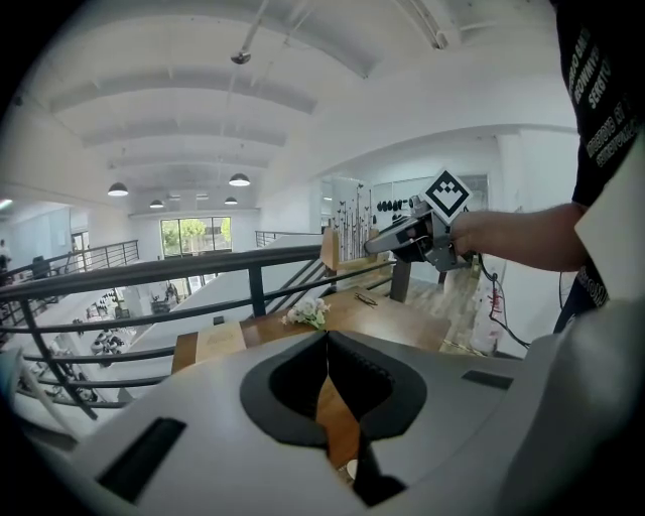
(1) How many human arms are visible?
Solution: One human arm is visible.
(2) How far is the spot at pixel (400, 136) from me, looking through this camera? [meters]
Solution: The depth is 1.43m.
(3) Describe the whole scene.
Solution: A person in a dark shirt with white lettering holds a handheld device bearing a black-and-white marker in a bright, white-walled space. A wooden surface with pale flowers sits beside a dark railing, with a lower level and a window beyond. Black gripper jaws fill the foreground.
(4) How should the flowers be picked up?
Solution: Gently, without crushing the petals.
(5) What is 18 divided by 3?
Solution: Six.
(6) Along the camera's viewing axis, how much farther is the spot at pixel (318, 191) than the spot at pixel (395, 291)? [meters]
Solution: Looks like 1.85m.
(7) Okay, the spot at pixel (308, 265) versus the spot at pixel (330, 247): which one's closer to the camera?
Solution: It looks like the spot at pixel (330, 247) is nearer.
